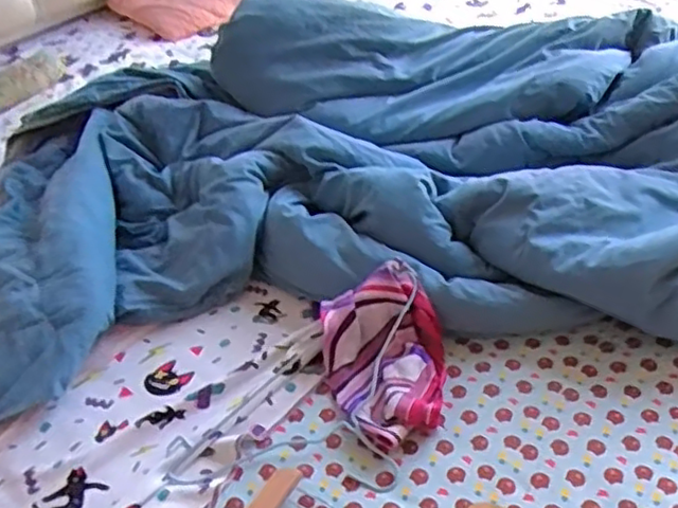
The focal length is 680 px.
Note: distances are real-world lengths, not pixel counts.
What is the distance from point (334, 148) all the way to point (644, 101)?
53.7 centimetres

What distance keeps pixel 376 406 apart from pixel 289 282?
27.3 centimetres

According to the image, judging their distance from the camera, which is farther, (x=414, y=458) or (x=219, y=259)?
(x=219, y=259)

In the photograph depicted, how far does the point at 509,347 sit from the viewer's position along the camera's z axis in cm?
93.7

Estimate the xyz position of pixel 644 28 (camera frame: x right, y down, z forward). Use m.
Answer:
(0.591, -0.440, 1.260)

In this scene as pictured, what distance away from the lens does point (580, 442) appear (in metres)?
0.797

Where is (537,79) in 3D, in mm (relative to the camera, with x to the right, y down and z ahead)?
(351, -308, 1174)

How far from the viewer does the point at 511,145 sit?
3.747 feet

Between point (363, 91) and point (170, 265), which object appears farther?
point (363, 91)

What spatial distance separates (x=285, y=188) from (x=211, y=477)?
18.10 inches

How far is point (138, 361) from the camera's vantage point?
39.32 inches

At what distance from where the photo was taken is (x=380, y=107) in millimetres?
1202

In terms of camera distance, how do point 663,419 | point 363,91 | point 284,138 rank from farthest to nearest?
point 363,91, point 284,138, point 663,419

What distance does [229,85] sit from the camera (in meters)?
1.260

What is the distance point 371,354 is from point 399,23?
2.196 ft

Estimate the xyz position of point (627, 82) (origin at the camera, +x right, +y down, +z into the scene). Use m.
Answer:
(0.520, -0.312, 1.178)

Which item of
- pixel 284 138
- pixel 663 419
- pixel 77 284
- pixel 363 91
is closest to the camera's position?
pixel 663 419

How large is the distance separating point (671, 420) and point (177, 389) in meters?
0.641

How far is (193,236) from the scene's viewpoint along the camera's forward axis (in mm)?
1061

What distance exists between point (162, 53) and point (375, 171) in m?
0.920

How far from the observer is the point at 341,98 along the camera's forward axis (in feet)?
3.999

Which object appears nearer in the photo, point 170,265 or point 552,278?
point 552,278

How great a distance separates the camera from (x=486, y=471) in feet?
2.602
